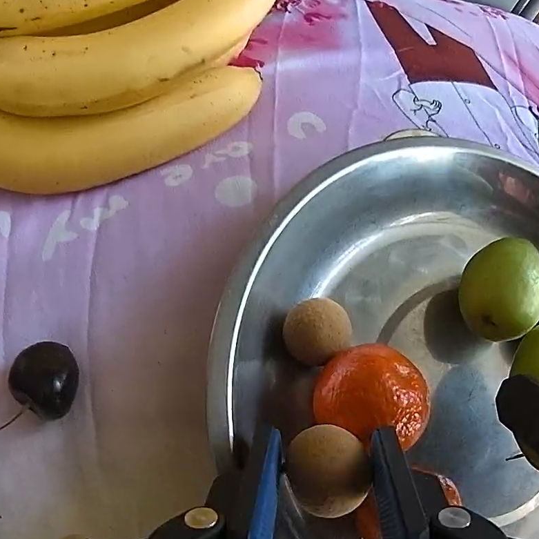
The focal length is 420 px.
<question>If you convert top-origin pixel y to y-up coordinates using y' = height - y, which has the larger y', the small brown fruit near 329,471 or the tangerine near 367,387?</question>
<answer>the tangerine</answer>
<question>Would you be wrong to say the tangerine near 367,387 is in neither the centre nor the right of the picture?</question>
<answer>yes</answer>
